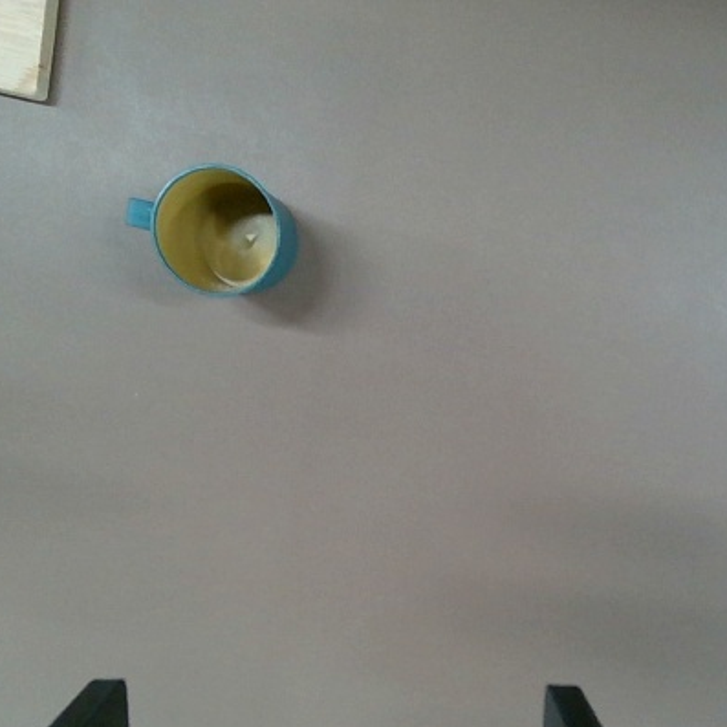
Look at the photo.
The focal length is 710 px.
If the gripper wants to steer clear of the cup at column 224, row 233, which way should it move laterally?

right

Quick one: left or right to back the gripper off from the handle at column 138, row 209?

right

